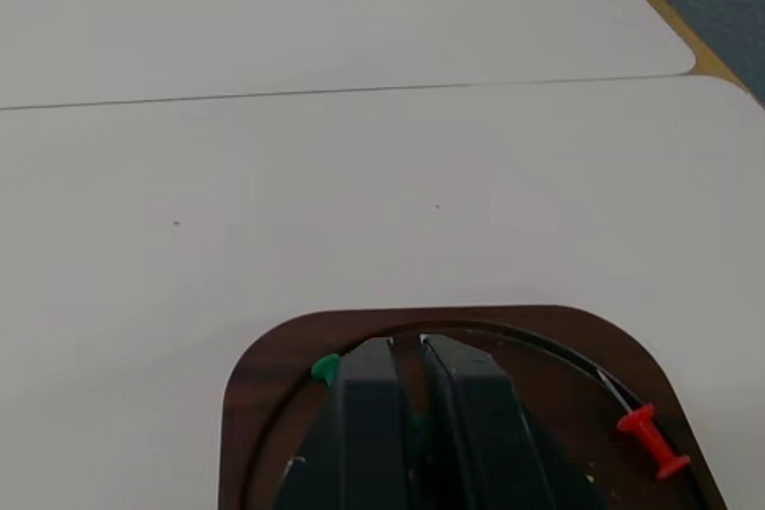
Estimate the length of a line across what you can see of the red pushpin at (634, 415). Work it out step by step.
True span ≈ 2.3 cm
Edges: (608, 378), (674, 473)
Apparent span = √((674 - 608)² + (473 - 378)²) = 116 px
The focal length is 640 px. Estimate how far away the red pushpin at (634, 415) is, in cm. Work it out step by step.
Distance from the camera = focal length × true span / apparent span = 640 × 2.3 / 116 = 12.7 cm
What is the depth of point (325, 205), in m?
0.184
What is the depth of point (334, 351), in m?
0.138
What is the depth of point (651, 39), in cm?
25.8
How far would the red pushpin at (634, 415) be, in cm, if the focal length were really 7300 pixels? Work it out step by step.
Distance from the camera = focal length × true span / apparent span = 7300 × 2.3 / 116 = 144.7 cm
